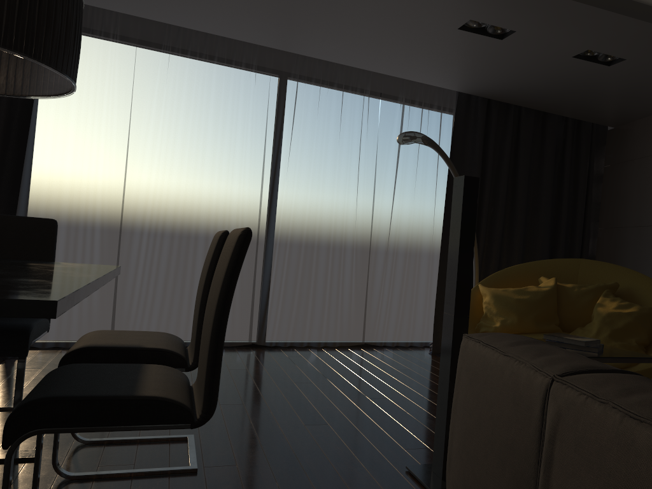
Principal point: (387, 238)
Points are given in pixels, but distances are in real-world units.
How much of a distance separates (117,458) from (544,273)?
127 inches

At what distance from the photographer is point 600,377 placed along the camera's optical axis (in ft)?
4.25

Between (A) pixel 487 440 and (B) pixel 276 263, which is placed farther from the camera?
(B) pixel 276 263

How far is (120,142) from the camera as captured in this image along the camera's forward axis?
446 centimetres

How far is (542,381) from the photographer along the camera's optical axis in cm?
139

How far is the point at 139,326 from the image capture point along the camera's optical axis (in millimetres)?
4515

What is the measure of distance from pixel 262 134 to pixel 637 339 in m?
3.41

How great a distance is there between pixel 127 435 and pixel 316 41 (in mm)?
3044

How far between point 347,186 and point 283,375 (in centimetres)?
204

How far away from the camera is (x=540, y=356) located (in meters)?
1.56

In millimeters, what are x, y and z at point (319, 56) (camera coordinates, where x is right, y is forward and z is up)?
(-563, 4631, 1504)

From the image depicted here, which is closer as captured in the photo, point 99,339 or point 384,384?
point 99,339

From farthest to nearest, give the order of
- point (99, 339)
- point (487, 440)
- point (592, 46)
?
1. point (592, 46)
2. point (99, 339)
3. point (487, 440)

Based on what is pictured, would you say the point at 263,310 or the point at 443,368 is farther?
the point at 263,310

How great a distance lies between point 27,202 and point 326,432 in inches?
119

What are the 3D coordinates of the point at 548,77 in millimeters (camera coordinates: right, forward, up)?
(1352, 4700, 1351)

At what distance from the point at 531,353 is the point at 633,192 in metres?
4.69

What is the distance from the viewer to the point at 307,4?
3646 millimetres

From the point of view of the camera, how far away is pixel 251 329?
16.2 feet

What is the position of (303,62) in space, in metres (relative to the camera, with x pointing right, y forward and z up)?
(-0.77, 5.16, 1.63)

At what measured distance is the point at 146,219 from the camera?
450cm

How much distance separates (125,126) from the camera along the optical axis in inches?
175

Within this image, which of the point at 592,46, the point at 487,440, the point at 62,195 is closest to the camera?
the point at 487,440
